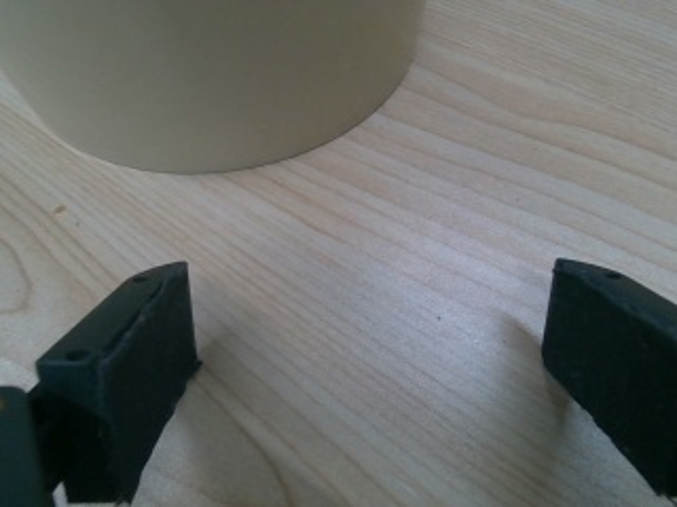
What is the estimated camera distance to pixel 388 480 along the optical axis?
3.55 inches

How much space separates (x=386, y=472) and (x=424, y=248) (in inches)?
2.07

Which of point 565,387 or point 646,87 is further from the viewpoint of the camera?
point 646,87

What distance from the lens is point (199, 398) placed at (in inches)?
3.83

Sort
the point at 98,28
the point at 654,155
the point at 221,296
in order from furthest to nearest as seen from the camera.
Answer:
1. the point at 654,155
2. the point at 221,296
3. the point at 98,28

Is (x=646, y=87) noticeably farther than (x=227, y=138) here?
Yes

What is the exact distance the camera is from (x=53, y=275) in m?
0.11

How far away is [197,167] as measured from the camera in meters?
0.12

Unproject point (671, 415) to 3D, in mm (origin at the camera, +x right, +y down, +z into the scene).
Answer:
(45, 22, 63)

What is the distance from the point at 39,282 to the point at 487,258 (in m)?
0.11

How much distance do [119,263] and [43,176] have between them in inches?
1.53

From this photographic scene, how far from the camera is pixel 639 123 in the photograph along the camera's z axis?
0.453 ft

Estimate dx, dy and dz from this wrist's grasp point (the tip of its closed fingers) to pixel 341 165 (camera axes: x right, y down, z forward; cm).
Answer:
(-0.6, -3.1, 1.6)

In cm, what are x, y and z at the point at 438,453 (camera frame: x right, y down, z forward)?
(2.0, 4.0, 9.3)

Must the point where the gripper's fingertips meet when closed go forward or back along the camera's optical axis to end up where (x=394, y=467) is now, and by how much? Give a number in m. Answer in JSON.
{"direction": "back", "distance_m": 0.021}

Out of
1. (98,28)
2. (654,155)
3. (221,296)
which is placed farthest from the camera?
(654,155)

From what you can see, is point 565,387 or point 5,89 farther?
point 5,89

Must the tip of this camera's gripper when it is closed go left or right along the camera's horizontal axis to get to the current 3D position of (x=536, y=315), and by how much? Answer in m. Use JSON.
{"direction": "right", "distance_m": 0.040}

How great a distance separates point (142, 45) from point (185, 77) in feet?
0.03

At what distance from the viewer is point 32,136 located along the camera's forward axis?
133 millimetres

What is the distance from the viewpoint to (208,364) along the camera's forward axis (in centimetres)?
10.1

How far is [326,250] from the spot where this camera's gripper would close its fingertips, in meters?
0.01

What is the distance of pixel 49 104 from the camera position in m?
0.12

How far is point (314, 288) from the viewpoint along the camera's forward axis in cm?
11.0

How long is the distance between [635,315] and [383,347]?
50mm

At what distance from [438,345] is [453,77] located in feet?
0.29

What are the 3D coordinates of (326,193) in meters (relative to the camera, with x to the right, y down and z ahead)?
(-0.003, -0.016, 0.124)
